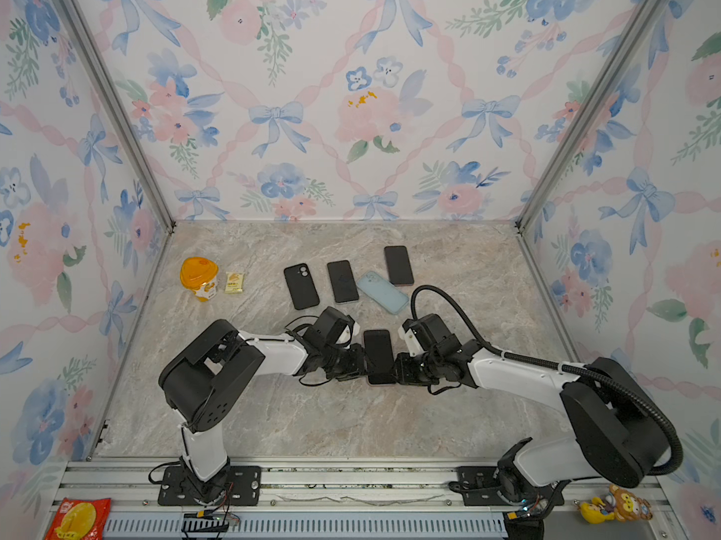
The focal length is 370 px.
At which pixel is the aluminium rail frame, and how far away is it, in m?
(418, 499), 0.746 m
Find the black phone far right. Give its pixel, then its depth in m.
(400, 273), 1.097 m
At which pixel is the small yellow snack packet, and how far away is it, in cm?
(234, 280), 106.9 cm
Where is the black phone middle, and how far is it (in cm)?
(344, 285), 109.1 cm
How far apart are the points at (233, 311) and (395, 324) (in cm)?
44.5
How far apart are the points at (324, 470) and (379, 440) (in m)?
0.134
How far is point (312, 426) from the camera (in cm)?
83.7
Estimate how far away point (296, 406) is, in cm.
86.4
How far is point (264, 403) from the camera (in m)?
0.868
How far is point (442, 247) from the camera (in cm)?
117.4
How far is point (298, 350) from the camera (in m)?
0.668
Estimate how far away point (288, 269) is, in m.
1.117
